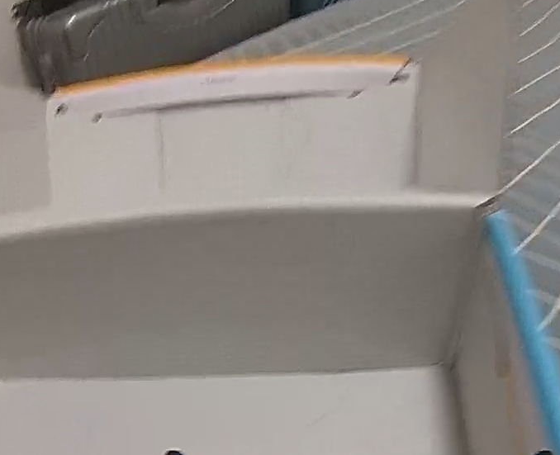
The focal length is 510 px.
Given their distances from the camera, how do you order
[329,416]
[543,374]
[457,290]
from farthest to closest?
[329,416] > [457,290] > [543,374]

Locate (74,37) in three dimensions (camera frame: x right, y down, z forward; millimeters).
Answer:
(-298, -280, 655)

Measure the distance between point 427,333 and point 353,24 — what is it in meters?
0.669

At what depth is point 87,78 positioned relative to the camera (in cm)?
69.5

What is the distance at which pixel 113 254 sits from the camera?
0.236 meters

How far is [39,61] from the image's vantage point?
724 millimetres

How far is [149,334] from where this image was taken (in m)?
0.271

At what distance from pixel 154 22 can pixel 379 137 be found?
481 mm

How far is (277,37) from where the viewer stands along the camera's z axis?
2.561 feet

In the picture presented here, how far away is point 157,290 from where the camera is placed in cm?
25.0

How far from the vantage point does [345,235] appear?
222mm

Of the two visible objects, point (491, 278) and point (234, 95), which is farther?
point (234, 95)

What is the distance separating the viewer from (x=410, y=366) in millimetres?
280

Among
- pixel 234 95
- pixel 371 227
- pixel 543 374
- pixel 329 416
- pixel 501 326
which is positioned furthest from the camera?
pixel 234 95

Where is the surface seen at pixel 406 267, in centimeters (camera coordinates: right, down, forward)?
(5.9, 1.8, 23.2)

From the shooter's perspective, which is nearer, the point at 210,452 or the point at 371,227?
the point at 371,227

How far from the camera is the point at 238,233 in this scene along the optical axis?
225 mm

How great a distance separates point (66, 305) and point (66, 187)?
0.772 feet

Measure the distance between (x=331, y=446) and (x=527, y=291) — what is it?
0.140 meters

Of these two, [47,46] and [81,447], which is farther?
[47,46]

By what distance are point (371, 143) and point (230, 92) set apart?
0.427ft

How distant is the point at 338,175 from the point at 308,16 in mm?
533

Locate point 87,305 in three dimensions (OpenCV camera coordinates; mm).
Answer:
(-104, 37, 258)
